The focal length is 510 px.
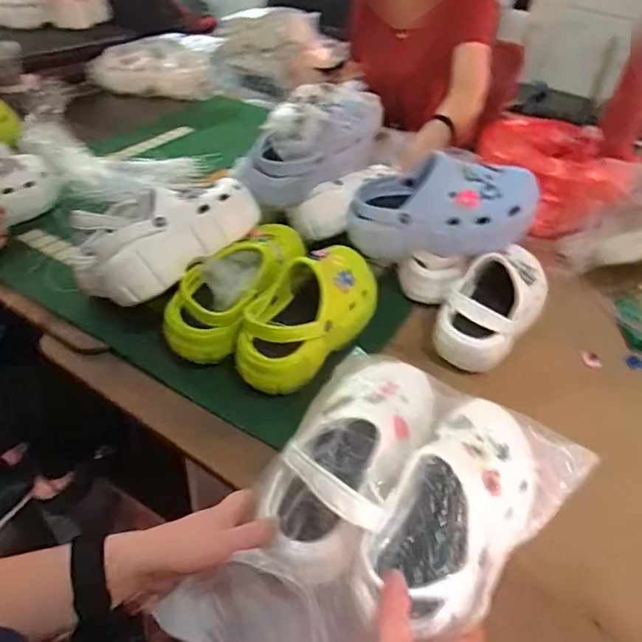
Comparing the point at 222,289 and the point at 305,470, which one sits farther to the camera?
the point at 222,289

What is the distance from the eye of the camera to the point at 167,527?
436mm

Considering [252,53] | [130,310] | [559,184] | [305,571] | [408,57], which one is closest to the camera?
[305,571]

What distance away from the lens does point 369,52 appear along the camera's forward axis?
125.9 cm

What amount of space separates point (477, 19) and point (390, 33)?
196 millimetres

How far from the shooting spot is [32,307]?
2.314 feet

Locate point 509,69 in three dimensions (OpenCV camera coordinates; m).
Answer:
(0.500, -0.666, 1.351)

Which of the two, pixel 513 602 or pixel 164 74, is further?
pixel 164 74

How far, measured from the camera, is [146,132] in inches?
45.70

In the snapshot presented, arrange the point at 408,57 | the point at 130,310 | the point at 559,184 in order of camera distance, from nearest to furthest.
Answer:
1. the point at 130,310
2. the point at 559,184
3. the point at 408,57

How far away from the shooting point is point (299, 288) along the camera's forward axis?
2.406 feet

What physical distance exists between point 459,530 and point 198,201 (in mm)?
495

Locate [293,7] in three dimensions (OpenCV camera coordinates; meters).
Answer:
(-0.085, -0.962, 1.561)

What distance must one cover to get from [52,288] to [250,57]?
3.753 feet

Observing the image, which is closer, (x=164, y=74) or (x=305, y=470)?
(x=305, y=470)

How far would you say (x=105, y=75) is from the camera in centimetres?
130.6

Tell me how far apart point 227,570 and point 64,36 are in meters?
1.459

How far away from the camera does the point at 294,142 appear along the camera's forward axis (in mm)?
753

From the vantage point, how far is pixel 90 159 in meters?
1.001

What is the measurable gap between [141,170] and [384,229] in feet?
1.747

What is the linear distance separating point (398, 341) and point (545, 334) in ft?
0.677

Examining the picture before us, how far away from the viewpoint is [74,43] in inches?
52.40

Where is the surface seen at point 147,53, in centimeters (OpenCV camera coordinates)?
(-43.7, -67.2, 128.0)
